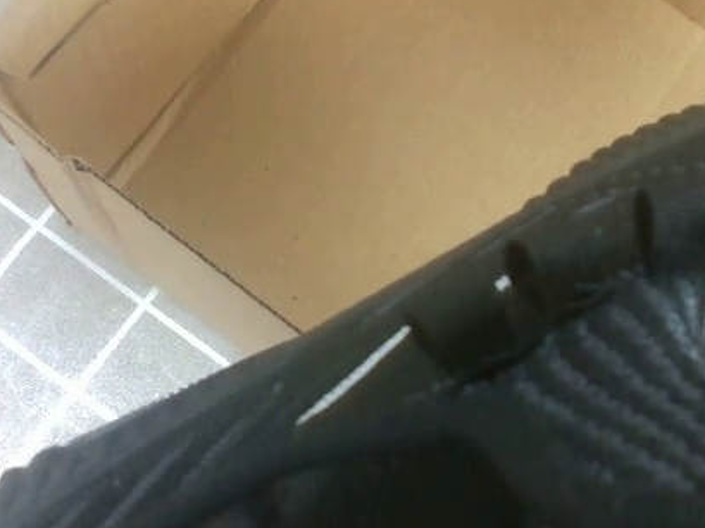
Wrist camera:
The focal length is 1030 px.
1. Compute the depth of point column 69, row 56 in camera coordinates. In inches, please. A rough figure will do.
11 inches
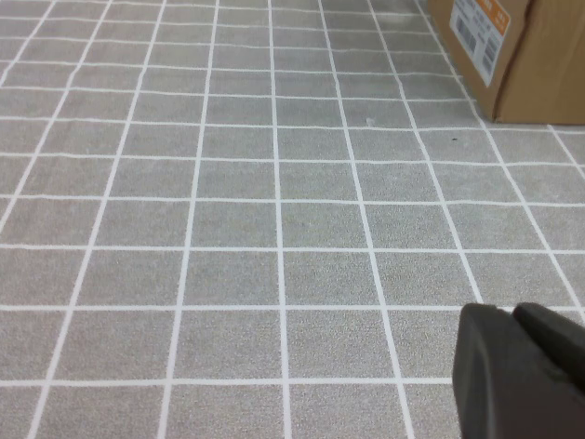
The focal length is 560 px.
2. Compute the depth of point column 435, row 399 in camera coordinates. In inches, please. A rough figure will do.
9 inches
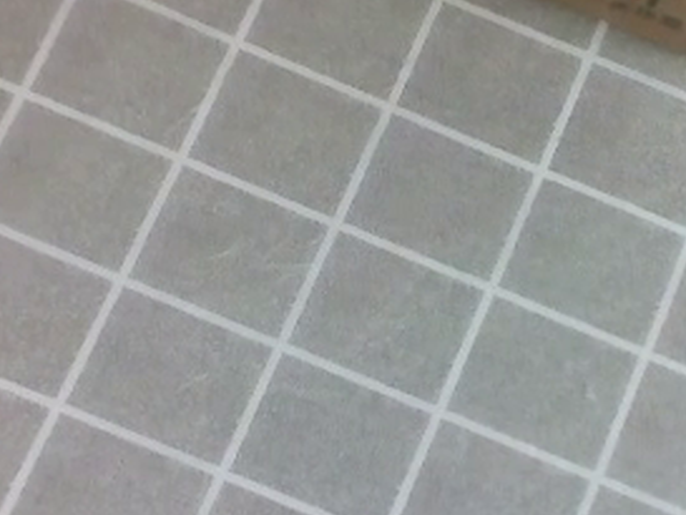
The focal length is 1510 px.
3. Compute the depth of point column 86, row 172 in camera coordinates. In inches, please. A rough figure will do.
17 inches
